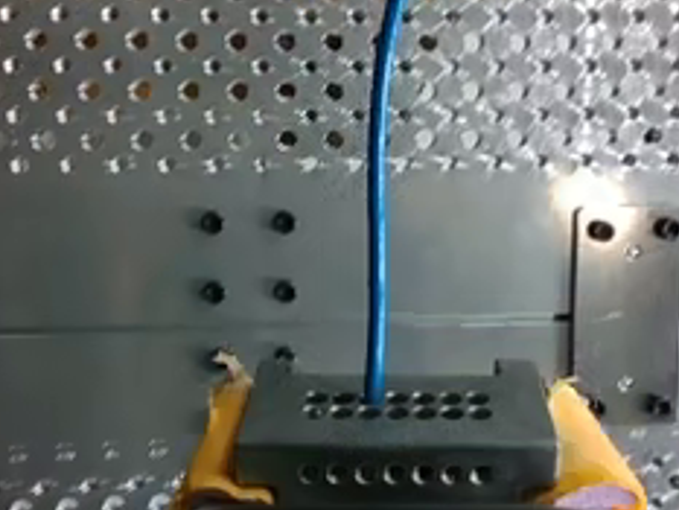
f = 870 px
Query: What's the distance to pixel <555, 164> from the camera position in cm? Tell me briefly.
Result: Roughly 38.3 cm.
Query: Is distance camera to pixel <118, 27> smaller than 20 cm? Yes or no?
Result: no
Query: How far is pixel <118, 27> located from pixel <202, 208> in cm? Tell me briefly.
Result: Just about 8.0 cm.
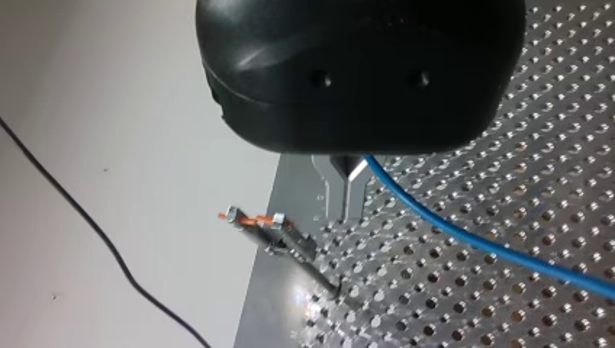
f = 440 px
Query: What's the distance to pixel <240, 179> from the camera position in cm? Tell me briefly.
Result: Roughly 126.4 cm.
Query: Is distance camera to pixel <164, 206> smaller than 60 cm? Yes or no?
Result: no
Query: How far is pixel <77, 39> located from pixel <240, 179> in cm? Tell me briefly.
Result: Just about 100.6 cm.
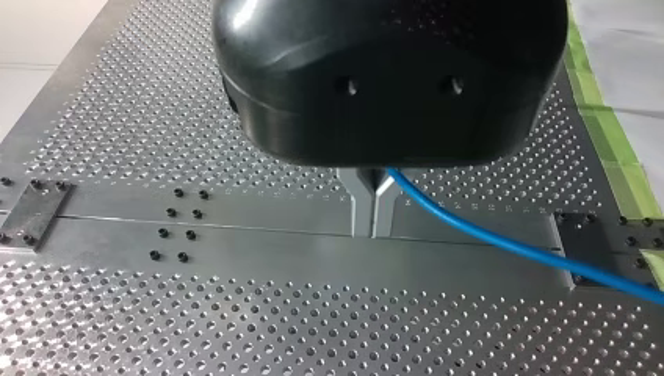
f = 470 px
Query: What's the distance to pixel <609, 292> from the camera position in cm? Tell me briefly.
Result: Roughly 50.1 cm.
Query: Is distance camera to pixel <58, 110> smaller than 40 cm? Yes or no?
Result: no
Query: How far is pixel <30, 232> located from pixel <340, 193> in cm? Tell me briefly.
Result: Just about 35.0 cm.
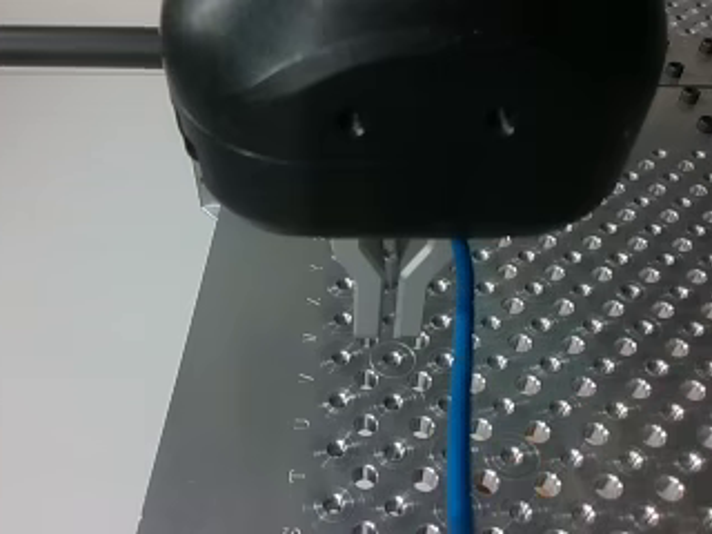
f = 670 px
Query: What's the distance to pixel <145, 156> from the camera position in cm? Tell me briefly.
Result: Roughly 39.3 cm.
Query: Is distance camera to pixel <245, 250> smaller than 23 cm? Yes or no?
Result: no
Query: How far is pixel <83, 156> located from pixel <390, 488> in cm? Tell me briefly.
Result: Just about 27.9 cm.
